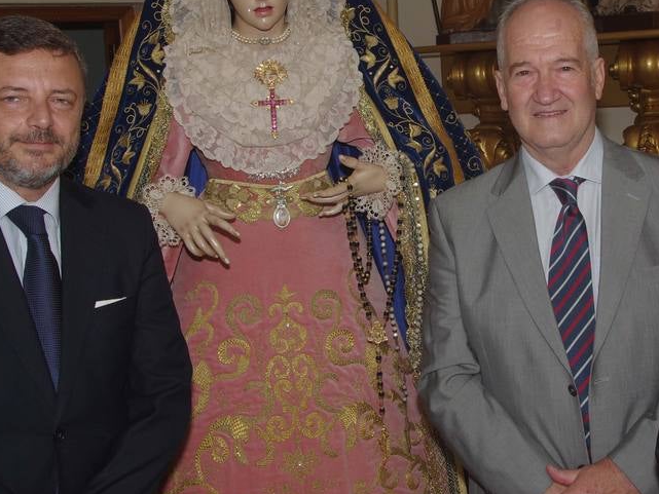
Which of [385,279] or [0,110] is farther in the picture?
[385,279]

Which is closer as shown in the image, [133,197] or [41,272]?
[41,272]

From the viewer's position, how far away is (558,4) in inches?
92.2

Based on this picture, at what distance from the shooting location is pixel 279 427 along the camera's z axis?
3.06 metres

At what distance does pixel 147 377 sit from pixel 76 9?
460cm

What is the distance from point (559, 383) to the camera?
224 cm

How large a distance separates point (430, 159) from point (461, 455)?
1.06 meters

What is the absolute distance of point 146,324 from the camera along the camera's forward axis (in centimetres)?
249

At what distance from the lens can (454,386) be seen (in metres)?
2.35

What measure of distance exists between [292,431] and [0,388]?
0.99 meters

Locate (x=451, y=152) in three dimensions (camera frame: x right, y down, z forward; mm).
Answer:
(335, -259, 3217)

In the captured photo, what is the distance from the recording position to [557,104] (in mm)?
2284

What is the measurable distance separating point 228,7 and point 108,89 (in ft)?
1.29

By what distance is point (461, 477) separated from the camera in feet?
10.3

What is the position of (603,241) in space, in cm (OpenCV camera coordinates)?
(53, -1, 227)

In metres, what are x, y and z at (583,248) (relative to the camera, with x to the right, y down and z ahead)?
(0.50, 0.00, 2.31)

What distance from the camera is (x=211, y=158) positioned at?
321 centimetres

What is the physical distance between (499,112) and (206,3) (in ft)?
11.5

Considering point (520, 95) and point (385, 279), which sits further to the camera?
point (385, 279)

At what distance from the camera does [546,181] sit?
7.74ft

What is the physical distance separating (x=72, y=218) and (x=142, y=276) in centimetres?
19
